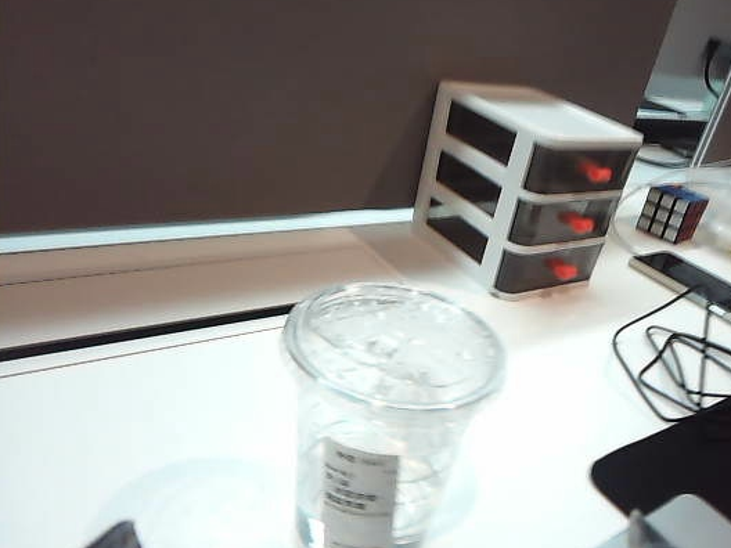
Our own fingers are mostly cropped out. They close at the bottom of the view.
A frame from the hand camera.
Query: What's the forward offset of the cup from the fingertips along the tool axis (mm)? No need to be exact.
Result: 118
